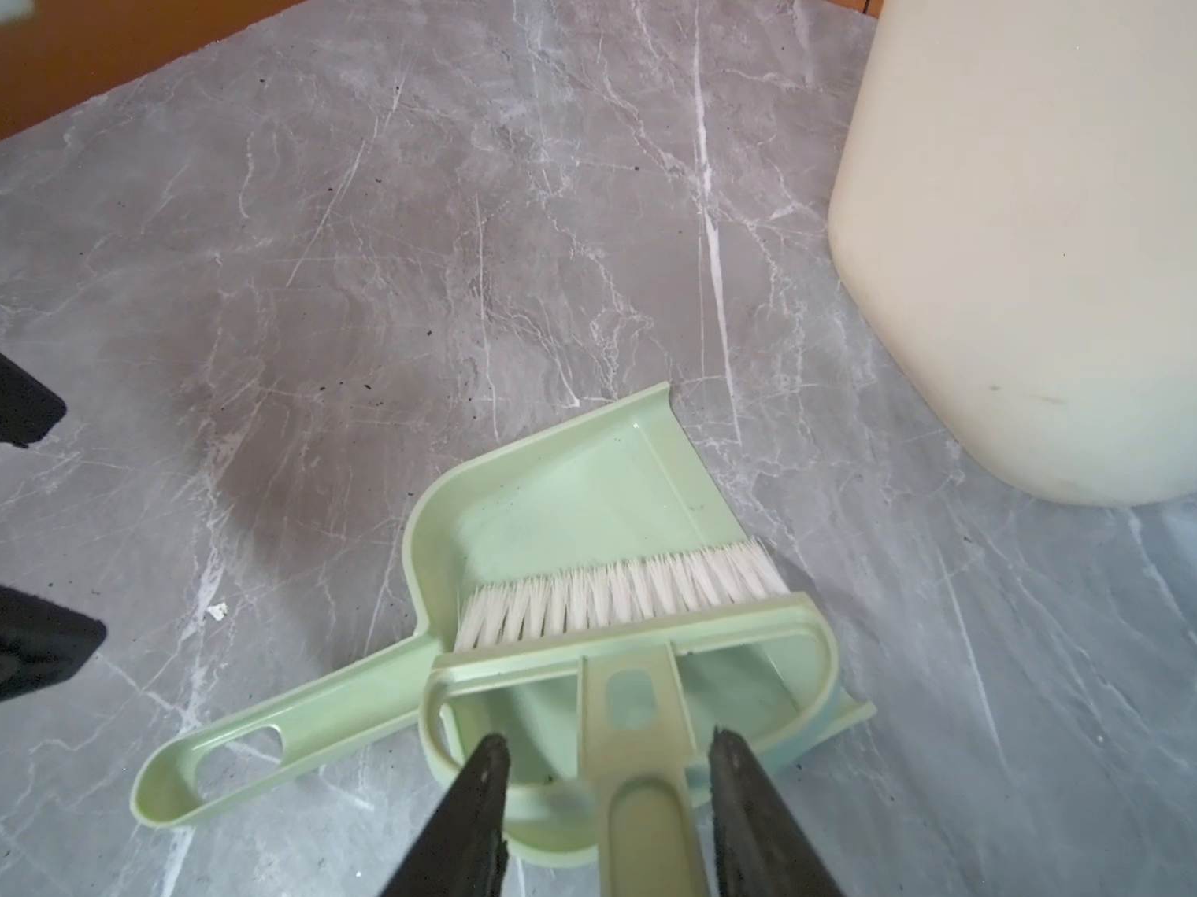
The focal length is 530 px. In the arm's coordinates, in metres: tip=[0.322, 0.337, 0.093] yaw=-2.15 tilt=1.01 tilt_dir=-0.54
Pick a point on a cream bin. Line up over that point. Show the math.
Cream bin: at (1097, 245)
Where the gripper would land: (604, 761)
Error right in the picture: about 0.126 m
Error up in the picture: about 0.105 m
Picture right, in the arm's axes = (cos(yaw), sin(yaw)) = (cos(-2.15), sin(-2.15)) = (-0.547, -0.837)
Picture up, in the arm's axes = (-sin(yaw), cos(yaw)) = (0.837, -0.547)
Move = error right * picture right + error up * picture up = 0.126 * (-0.547, -0.837) + 0.105 * (0.837, -0.547) = (0.019, -0.163) m
Target = tip + move = (0.322, 0.337) + (0.019, -0.163) = (0.341, 0.174) m
Distance to move = sqrt(0.019^2 + (-0.163)^2) = 0.164 m
Lined up before moving (within 0.02 m)? 0.164 >= 0.02, so no
